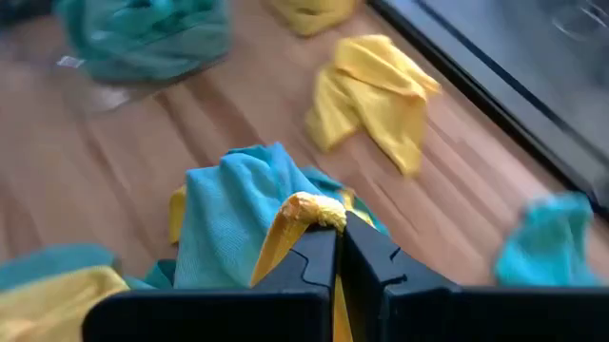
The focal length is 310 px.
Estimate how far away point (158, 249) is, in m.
0.34
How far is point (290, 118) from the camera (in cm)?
44.1
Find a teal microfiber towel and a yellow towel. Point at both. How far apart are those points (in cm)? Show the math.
Teal microfiber towel: pixel (140, 39), depth ≈ 38.3 cm
Yellow towel: pixel (373, 85), depth ≈ 45.8 cm
Offset across the image ≈ 31.0 cm
Depth offset = 45.8 − 38.3 = 7.5 cm
Straight-line distance = √(offset across the image² + depth offset²) = √(31.0² + 7.5²) = 31.9 cm
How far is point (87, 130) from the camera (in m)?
0.40
